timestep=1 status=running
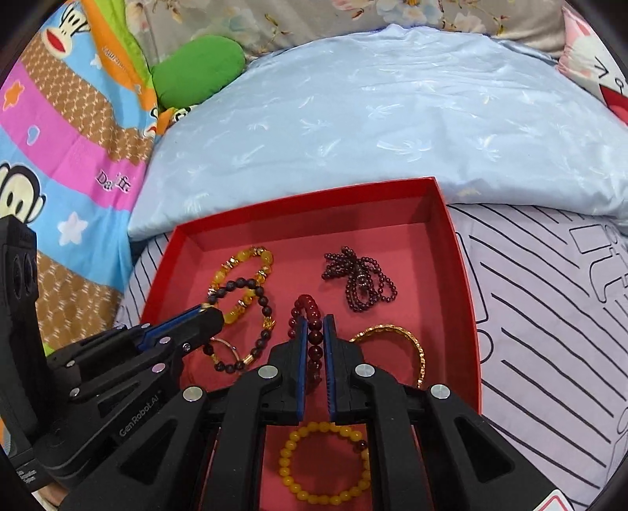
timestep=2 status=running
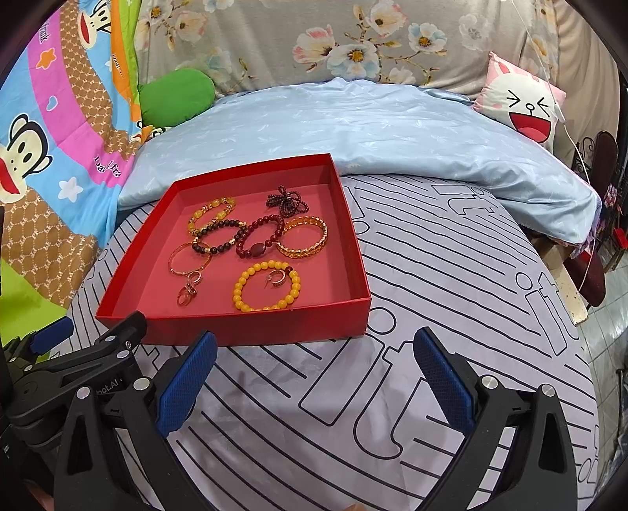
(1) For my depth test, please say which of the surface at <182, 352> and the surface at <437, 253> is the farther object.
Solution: the surface at <437, 253>
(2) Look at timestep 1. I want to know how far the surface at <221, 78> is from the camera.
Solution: 579 millimeters
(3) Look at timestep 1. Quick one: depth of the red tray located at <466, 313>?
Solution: 103 millimeters
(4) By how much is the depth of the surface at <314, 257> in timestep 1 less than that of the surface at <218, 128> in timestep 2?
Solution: 323 millimeters
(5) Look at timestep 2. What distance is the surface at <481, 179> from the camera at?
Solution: 320 millimeters
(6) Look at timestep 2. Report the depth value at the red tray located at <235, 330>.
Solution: 160 millimeters
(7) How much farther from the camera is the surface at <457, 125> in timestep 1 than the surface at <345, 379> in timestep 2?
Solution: 30 millimeters
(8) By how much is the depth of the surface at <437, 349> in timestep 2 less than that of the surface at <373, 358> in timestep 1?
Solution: 63 millimeters
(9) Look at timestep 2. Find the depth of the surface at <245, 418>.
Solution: 144 millimeters
